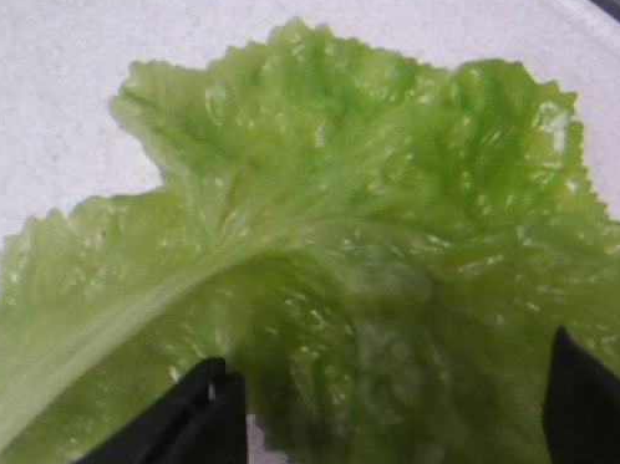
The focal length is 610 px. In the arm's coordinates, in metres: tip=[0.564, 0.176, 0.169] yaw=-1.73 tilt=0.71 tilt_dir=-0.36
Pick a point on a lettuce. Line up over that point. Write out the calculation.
Lettuce: pixel (375, 227)
Where the gripper would land: (388, 402)
Error right in the image ~ -0.002 m
Error up in the image ~ 0.038 m
Image right, in the arm's axes = (cos(yaw), sin(yaw)) = (cos(-1.73), sin(-1.73)) = (-0.159, -0.987)
Image up, in the arm's axes = (-sin(yaw), cos(yaw)) = (0.987, -0.159)
Move = error right * image right + error up * image up = -0.002 * (-0.159, -0.987) + 0.038 * (0.987, -0.159) = (0.038, -0.004) m
New position = tip + move = (0.564, 0.176) + (0.038, -0.004) = (0.602, 0.172) m
Length of the move = sqrt(0.038**2 + (-0.004)**2) = 0.038 m
Lined up before the move (within 0.02 m)? 0.038 >= 0.02, so no
